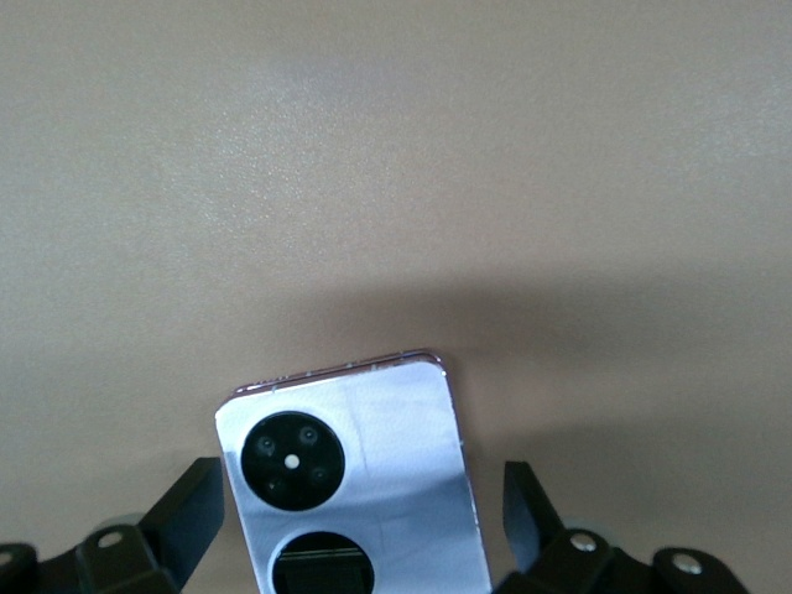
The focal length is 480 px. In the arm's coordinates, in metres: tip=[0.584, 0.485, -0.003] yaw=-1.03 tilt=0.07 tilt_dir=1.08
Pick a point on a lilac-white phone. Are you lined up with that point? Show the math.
Lilac-white phone: at (353, 489)
Going straight down, the gripper lands at: (367, 473)
Error right in the picture ≈ -0.003 m
Error up in the picture ≈ 0.001 m
Picture right, in the arm's axes = (cos(yaw), sin(yaw)) = (cos(-1.03), sin(-1.03)) = (0.515, -0.857)
Picture up, in the arm's axes = (-sin(yaw), cos(yaw)) = (0.857, 0.515)
Move = error right · picture right + error up · picture up = -0.003 · (0.515, -0.857) + 0.001 · (0.857, 0.515) = (-0.001, 0.003) m
Target = tip + move = (0.584, 0.485) + (-0.001, 0.003) = (0.583, 0.488) m
Length of the move = √((-0.001)² + 0.003²) = 0.003 m
Lined up (within 0.02 m)? 0.003 < 0.02, so yes
